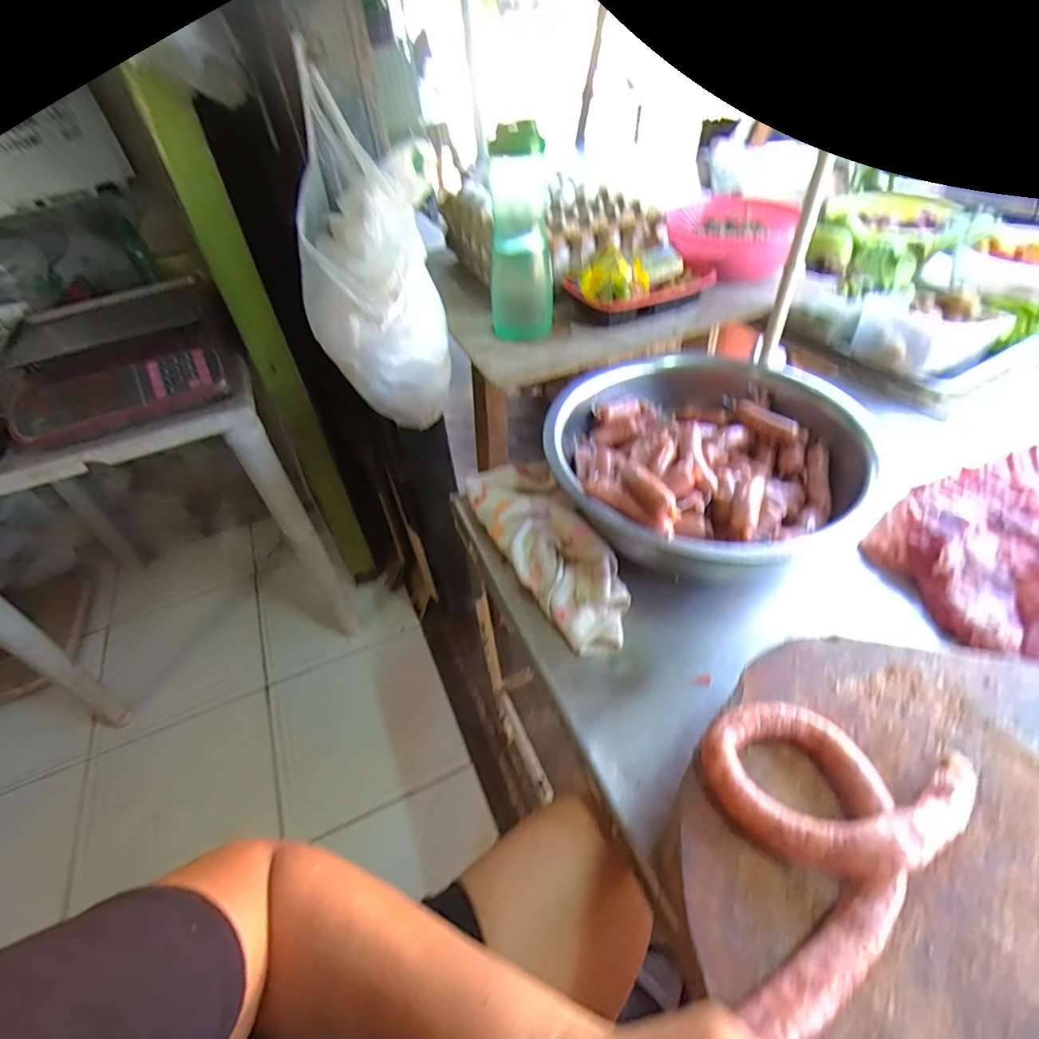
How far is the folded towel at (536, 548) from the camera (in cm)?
64.5
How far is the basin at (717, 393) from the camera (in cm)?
63.3
